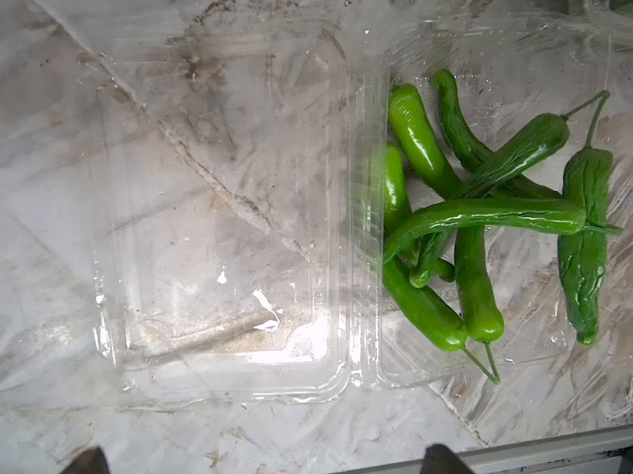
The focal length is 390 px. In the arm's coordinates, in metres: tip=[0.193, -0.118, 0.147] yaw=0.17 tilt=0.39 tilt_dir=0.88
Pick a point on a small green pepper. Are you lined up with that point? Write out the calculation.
Small green pepper: pixel (588, 168)
Going straight down, the gripper lands at: (196, 282)
Error right in the picture ≈ 0.176 m
Error up in the picture ≈ 0.060 m
Picture right, in the arm's axes = (cos(yaw), sin(yaw)) = (cos(0.17), sin(0.17)) = (0.986, 0.169)
Picture up, in the arm's axes = (-sin(yaw), cos(yaw)) = (-0.169, 0.986)
Move = error right * picture right + error up * picture up = 0.176 * (0.986, 0.169) + 0.060 * (-0.169, 0.986) = (0.163, 0.089) m
New position = tip + move = (0.193, -0.118) + (0.163, 0.089) = (0.356, -0.029) m
Length of the move = sqrt(0.163^2 + 0.089^2) = 0.186 m
Lined up (within 0.02 m)? 0.186 >= 0.02, so no
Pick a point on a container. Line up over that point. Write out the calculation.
Container: pixel (526, 65)
Going straight down, the gripper lands at: (196, 282)
Error right in the picture ≈ 0.214 m
Error up in the picture ≈ 0.117 m
Picture right, in the arm's axes = (cos(yaw), sin(yaw)) = (cos(0.17), sin(0.17)) = (0.986, 0.169)
Picture up, in the arm's axes = (-sin(yaw), cos(yaw)) = (-0.169, 0.986)
Move = error right * picture right + error up * picture up = 0.214 * (0.986, 0.169) + 0.117 * (-0.169, 0.986) = (0.191, 0.152) m
New position = tip + move = (0.193, -0.118) + (0.191, 0.152) = (0.384, 0.034) m
Length of the move = sqrt(0.191^2 + 0.152^2) = 0.244 m
Lined up already (within 0.02 m)? 0.244 >= 0.02, so no
